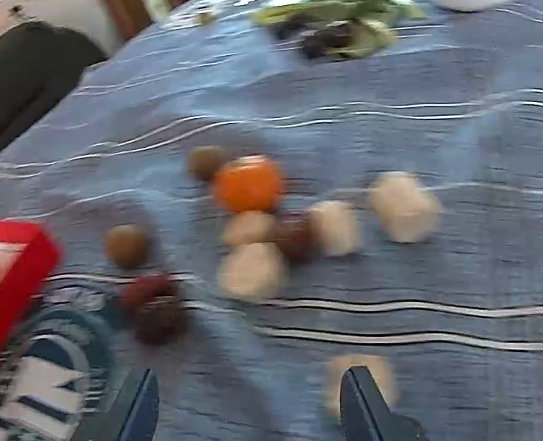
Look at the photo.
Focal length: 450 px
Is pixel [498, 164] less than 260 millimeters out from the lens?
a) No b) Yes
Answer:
b) Yes
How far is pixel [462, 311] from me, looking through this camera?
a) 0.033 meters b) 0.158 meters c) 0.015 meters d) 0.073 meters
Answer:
b) 0.158 meters
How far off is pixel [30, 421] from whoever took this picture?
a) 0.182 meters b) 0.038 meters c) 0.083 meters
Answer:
a) 0.182 meters
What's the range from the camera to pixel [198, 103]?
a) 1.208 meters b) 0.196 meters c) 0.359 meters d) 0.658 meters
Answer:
c) 0.359 meters
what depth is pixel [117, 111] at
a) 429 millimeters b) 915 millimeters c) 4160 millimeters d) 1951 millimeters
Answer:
a) 429 millimeters
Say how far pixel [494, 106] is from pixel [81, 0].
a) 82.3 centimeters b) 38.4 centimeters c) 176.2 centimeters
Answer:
c) 176.2 centimeters
